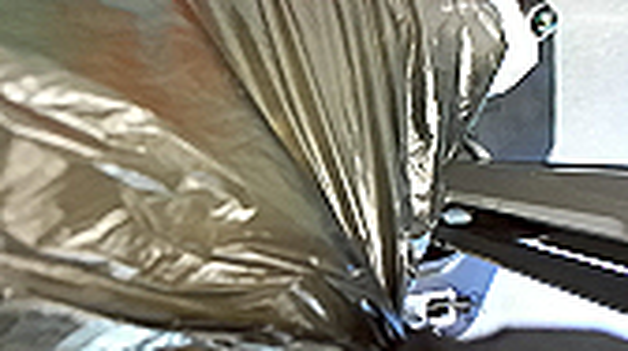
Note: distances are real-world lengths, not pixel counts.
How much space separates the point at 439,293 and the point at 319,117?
462 millimetres

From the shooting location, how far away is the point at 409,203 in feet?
0.470

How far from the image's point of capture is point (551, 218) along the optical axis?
194 millimetres

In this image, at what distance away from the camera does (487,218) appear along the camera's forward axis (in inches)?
9.78

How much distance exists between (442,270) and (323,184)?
0.441 m

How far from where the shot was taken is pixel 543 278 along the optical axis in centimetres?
20.0

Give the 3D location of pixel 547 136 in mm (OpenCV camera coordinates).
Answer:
(395, -67, 573)

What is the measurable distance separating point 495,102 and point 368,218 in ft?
1.626

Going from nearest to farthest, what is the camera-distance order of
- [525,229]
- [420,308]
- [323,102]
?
1. [323,102]
2. [525,229]
3. [420,308]

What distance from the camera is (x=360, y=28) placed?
138mm

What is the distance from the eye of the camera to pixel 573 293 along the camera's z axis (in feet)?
0.679

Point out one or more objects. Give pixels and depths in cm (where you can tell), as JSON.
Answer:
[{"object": "trash bag", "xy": [327, 121], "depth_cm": 13.2}, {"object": "long dark bar", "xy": [551, 248]}]

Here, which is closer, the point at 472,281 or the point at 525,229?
the point at 525,229

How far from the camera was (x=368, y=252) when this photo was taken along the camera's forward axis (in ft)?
0.445

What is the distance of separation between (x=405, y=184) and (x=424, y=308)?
1.379 ft

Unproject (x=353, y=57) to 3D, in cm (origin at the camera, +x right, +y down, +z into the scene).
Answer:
(1.6, -4.8, 13.7)

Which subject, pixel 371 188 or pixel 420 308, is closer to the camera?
pixel 371 188

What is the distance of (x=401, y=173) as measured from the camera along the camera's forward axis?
14.2 centimetres
